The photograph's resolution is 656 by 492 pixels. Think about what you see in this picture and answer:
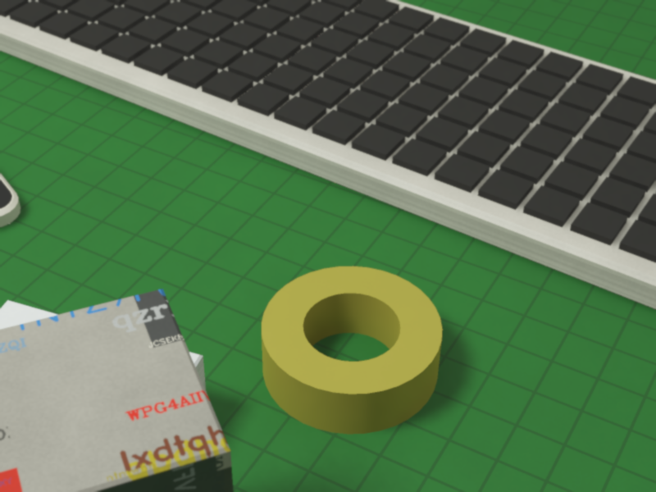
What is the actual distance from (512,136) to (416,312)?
0.115 m

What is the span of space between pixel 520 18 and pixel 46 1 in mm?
235

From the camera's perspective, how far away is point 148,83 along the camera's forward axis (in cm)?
48.4

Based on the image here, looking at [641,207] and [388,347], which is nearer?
[388,347]

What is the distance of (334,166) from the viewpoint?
446 mm

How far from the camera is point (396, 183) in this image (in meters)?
0.433

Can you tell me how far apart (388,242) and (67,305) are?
0.122 metres

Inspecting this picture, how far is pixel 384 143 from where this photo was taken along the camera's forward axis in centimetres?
44.6

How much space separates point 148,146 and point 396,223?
4.52 inches

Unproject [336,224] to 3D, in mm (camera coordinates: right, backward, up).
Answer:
(3, -433, 9)

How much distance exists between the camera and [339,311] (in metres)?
0.380

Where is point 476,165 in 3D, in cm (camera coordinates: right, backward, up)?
(5.9, -43.6, 3.2)

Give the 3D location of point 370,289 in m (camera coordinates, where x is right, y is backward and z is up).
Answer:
(0.014, -0.377, -0.015)

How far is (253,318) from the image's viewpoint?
1.288 feet

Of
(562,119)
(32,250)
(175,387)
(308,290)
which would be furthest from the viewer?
(562,119)

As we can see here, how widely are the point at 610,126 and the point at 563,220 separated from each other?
69 millimetres

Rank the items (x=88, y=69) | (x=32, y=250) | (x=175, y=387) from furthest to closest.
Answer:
(x=88, y=69), (x=32, y=250), (x=175, y=387)

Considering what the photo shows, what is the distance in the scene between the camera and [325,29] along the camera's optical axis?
52.1 centimetres

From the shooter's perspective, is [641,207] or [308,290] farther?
[641,207]

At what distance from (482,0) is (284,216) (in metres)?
0.205

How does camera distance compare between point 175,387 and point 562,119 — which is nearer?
point 175,387

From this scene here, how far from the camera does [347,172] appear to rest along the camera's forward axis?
444 millimetres

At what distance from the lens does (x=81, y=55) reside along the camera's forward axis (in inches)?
19.71
